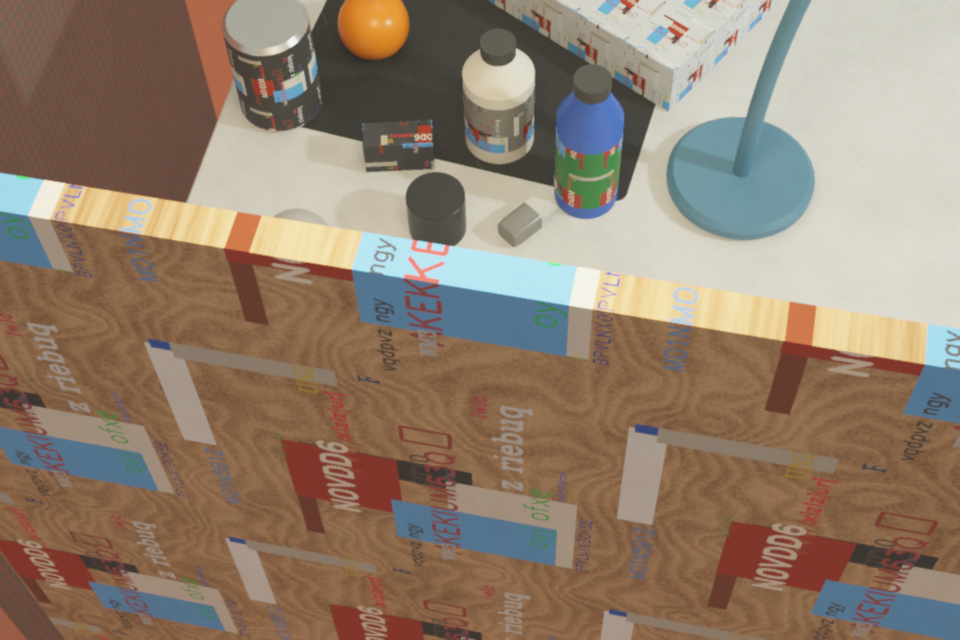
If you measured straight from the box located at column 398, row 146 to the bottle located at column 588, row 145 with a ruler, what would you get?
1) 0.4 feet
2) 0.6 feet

2

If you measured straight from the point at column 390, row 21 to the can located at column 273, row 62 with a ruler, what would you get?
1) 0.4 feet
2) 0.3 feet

1

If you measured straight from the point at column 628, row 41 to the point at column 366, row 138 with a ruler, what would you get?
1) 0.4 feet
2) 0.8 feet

2

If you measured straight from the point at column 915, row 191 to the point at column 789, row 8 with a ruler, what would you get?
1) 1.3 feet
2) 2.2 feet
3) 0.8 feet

3

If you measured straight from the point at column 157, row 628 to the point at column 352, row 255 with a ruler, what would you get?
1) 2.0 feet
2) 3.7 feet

1

